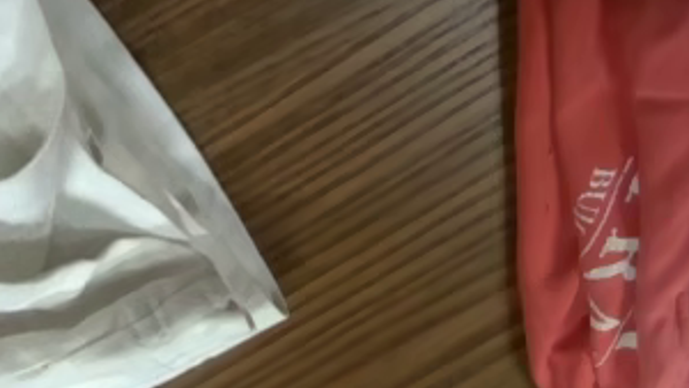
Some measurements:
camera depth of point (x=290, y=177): 199 millimetres.
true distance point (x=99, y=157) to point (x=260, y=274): 59 millimetres.
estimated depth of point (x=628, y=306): 255 millimetres.
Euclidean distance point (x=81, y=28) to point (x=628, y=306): 191 millimetres.
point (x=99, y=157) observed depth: 170 millimetres.
